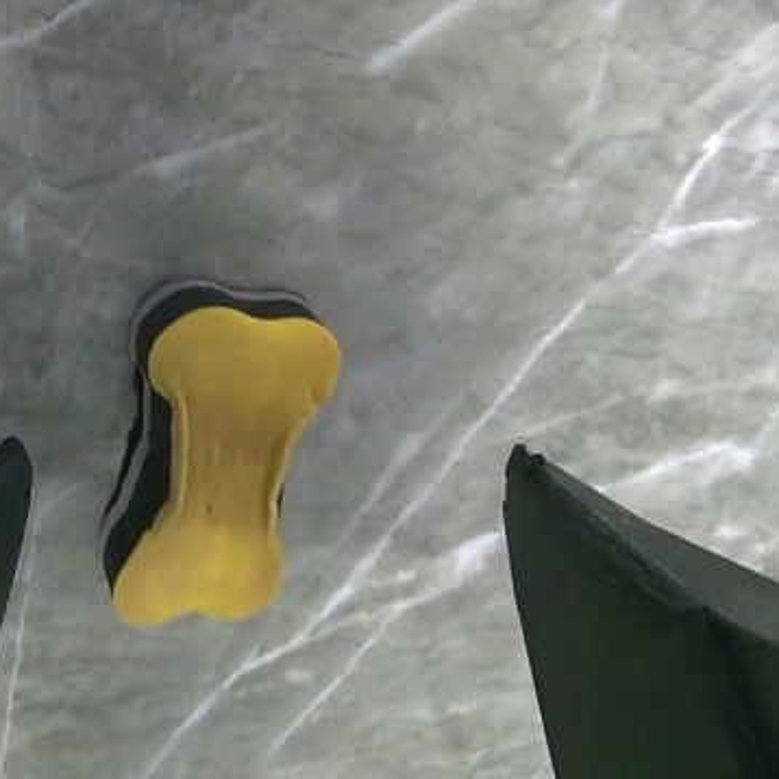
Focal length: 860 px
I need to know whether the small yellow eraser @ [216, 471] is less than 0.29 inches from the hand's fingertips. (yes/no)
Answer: No.
